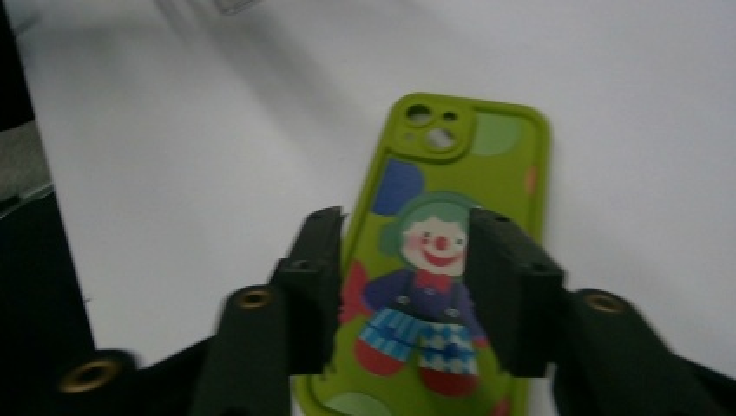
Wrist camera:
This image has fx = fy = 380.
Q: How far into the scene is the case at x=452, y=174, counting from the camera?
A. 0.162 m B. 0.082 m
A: A. 0.162 m
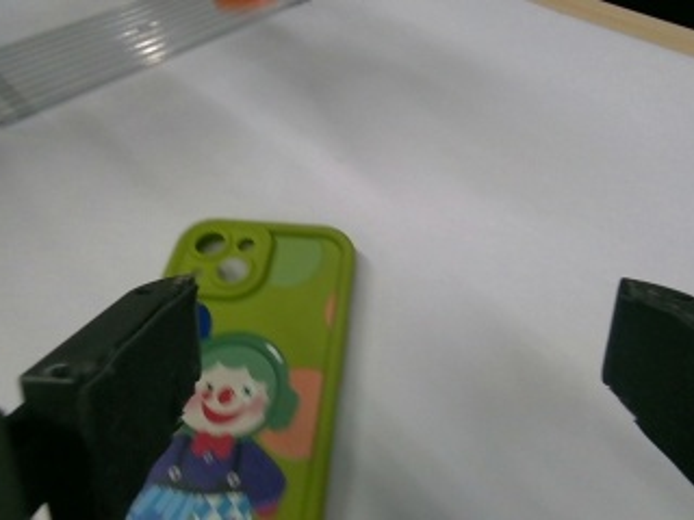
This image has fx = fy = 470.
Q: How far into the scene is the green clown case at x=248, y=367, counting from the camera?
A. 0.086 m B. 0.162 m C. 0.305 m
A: B. 0.162 m
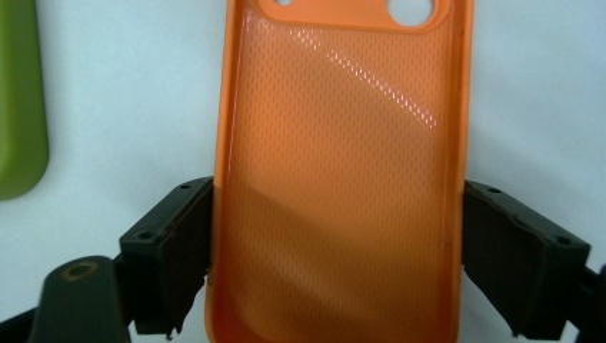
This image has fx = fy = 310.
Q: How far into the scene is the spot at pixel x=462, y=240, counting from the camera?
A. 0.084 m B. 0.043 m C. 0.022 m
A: A. 0.084 m
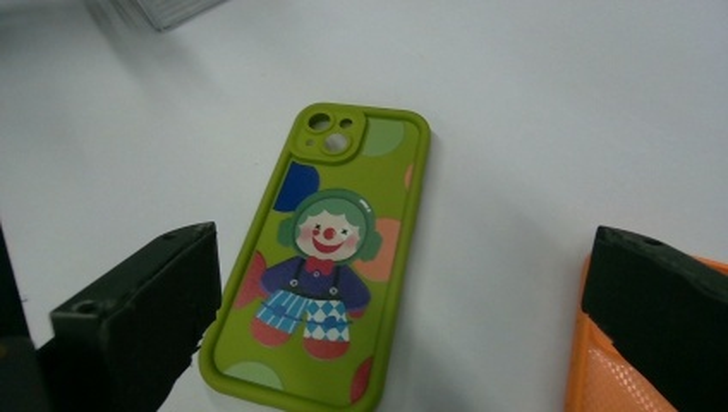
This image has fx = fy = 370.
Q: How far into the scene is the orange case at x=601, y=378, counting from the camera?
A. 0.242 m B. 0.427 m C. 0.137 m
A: C. 0.137 m
